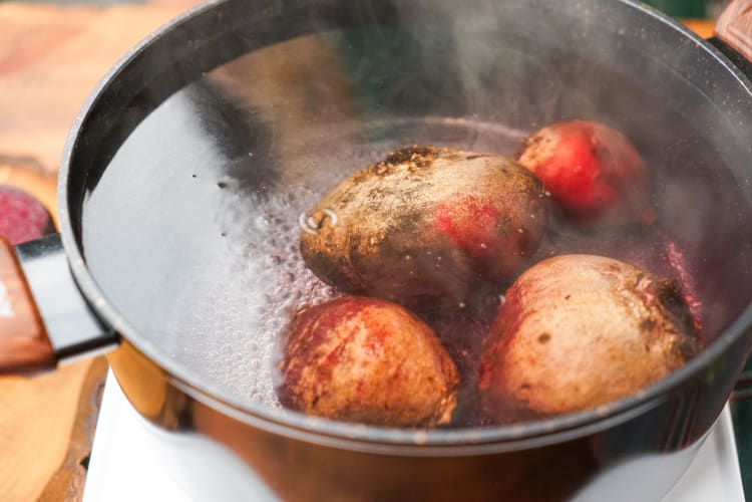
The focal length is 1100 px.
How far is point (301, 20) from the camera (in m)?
0.493
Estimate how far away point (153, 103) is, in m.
0.458
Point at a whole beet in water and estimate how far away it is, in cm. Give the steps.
Pixel: (425, 227)
Edges: (301, 247), (545, 207)
Size in pixels = sqrt((545 - 301)^2 + (247 - 207)^2) = 247 px
True size: about 9.5 cm
Depth = focal length * true size / size in pixels = 1100 * 9.5 / 247 = 42.3 cm
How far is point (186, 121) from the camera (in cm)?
47.8
